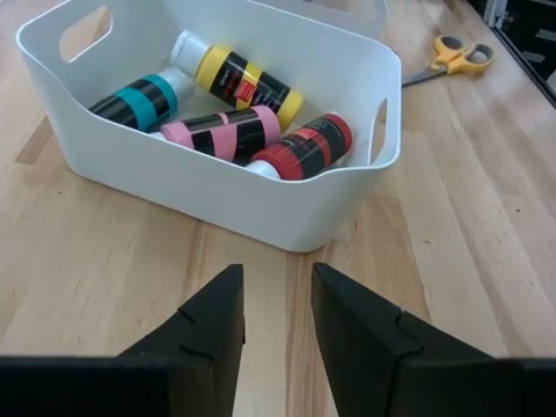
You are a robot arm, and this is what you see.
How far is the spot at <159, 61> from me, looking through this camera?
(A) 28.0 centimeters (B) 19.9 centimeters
A
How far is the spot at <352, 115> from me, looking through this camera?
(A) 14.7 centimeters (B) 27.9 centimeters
B
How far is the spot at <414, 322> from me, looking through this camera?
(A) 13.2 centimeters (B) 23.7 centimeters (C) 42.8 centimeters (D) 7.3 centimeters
D
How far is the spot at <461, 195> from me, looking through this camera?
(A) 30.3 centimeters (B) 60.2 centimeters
A
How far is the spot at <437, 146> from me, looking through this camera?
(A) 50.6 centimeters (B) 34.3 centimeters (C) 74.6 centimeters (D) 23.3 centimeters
B
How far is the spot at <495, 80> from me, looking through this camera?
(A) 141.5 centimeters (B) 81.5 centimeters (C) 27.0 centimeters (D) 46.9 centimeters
D
